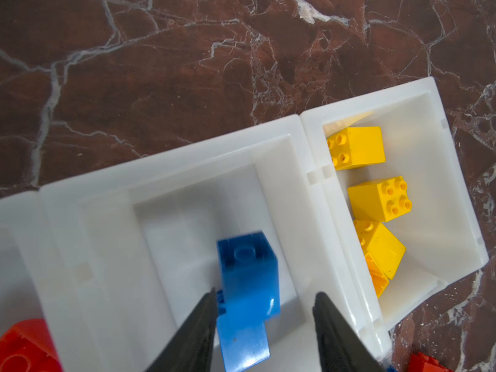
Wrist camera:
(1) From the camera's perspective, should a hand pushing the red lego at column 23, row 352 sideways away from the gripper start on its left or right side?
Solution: right
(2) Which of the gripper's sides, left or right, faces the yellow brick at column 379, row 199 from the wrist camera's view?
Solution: right
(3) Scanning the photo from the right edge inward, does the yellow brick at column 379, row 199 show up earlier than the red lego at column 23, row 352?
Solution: yes
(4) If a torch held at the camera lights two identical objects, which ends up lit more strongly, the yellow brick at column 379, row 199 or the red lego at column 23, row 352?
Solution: the red lego
